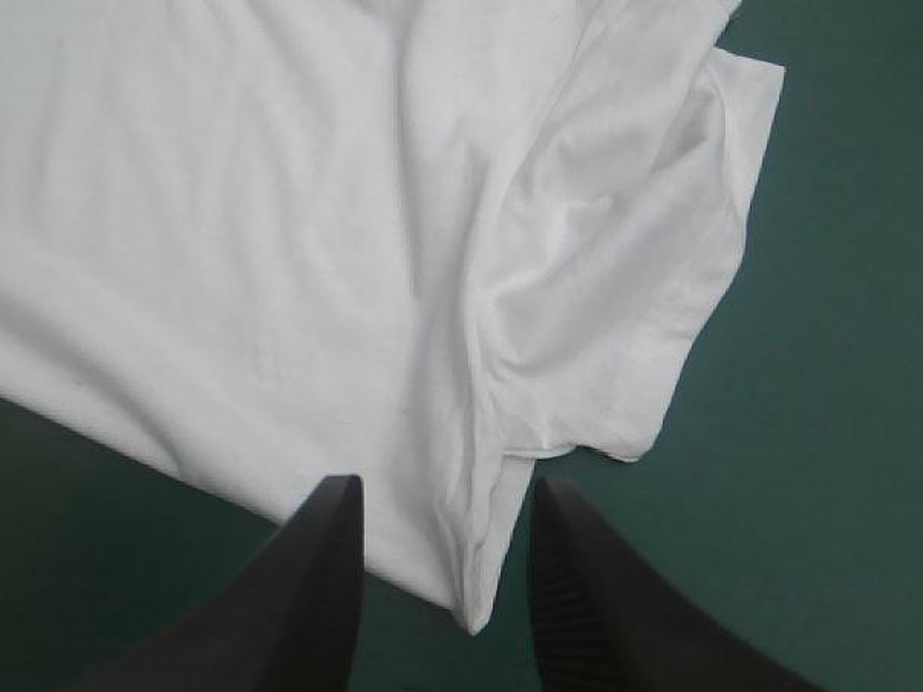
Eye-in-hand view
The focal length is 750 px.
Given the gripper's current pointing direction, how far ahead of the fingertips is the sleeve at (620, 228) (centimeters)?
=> Approximately 20.2 centimetres
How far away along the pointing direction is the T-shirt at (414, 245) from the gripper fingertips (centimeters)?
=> Approximately 21.6 centimetres
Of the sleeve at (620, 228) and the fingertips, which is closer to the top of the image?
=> The sleeve at (620, 228)
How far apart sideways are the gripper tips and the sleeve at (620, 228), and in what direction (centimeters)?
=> 7.3 centimetres to the right
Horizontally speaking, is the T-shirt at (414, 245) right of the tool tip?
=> No
